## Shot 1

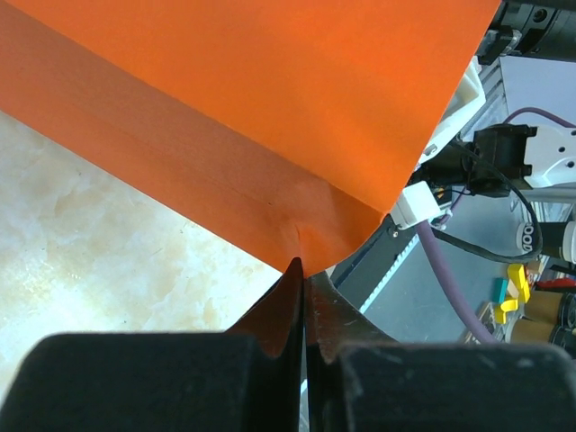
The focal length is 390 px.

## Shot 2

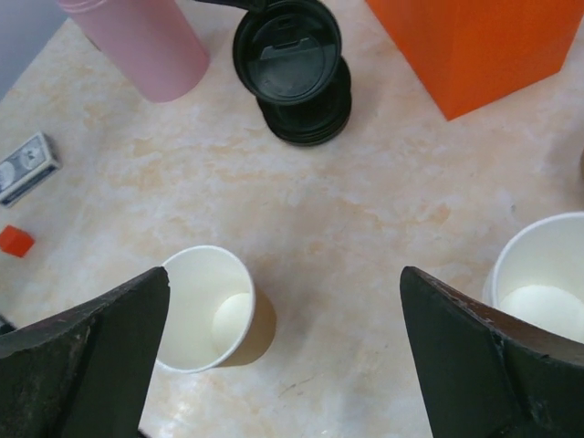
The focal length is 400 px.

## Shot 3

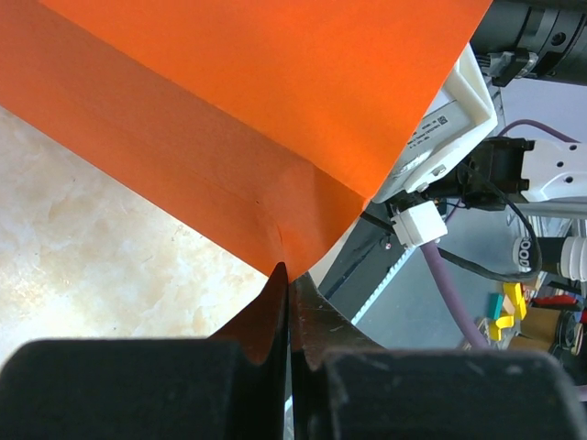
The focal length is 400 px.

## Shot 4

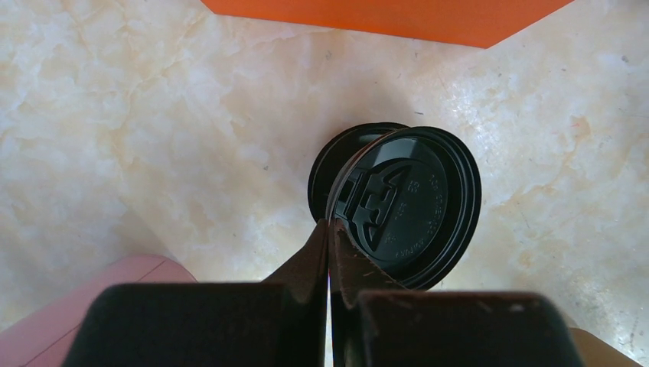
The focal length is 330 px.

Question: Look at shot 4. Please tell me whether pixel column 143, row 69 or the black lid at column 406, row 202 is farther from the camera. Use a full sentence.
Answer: In terms of distance to the camera, between pixel column 143, row 69 and the black lid at column 406, row 202 the larger belongs to pixel column 143, row 69.

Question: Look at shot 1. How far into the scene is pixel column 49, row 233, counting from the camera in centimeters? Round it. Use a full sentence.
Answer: Pixel column 49, row 233 has a depth from the camera of 27 centimetres.

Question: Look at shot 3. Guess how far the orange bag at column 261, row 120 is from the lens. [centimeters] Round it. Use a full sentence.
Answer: The orange bag at column 261, row 120 lies at roughly 9 centimetres from the camera.

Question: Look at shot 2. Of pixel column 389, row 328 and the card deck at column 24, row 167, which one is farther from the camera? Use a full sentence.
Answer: For the card deck at column 24, row 167 versus pixel column 389, row 328, the deeper object is the card deck at column 24, row 167.

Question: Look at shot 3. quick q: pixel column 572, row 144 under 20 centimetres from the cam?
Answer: No.

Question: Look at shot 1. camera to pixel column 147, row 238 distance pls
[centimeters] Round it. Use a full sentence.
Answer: Seen from the camera, pixel column 147, row 238 lies at a depth of 32 centimetres.

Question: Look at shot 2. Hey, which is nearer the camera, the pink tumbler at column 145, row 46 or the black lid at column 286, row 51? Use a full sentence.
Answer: Measured from the camera, the closer of the pink tumbler at column 145, row 46 and the black lid at column 286, row 51 is the black lid.

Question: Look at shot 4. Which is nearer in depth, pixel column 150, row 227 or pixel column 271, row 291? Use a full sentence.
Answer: Comparing pixel column 150, row 227 and pixel column 271, row 291, the smaller distance from the camera belongs to pixel column 271, row 291.

